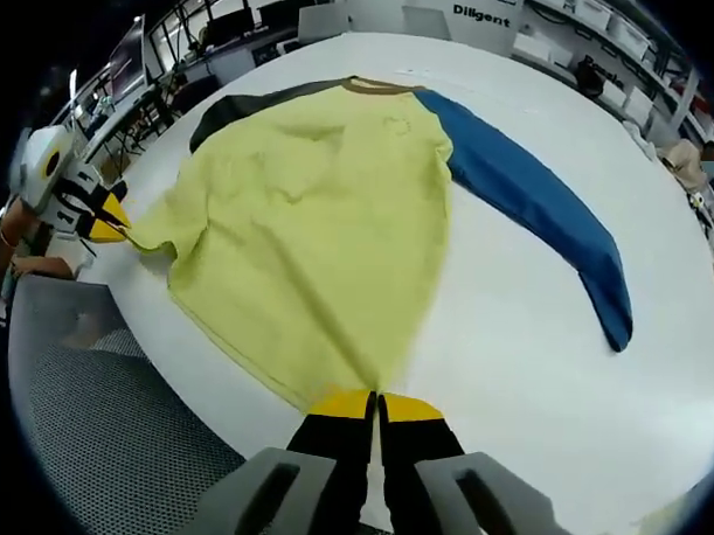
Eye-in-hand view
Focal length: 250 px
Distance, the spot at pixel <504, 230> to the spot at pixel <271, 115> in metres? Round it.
0.33 m
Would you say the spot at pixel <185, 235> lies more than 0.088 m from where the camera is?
yes
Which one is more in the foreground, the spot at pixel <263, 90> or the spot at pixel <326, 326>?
the spot at pixel <326, 326>
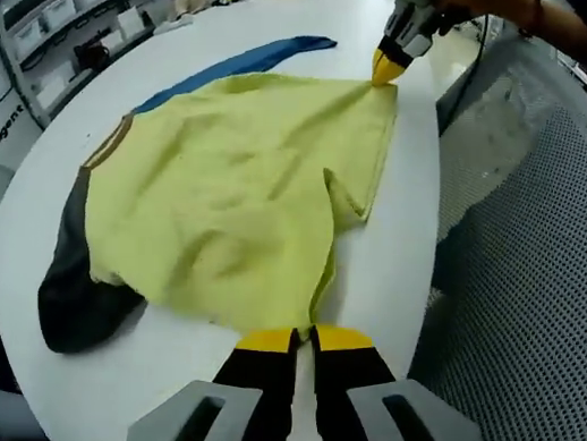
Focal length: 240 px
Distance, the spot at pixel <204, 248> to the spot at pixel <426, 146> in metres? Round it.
0.24 m
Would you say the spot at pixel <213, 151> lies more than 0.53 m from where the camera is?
no
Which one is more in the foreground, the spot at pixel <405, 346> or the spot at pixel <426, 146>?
the spot at pixel <405, 346>
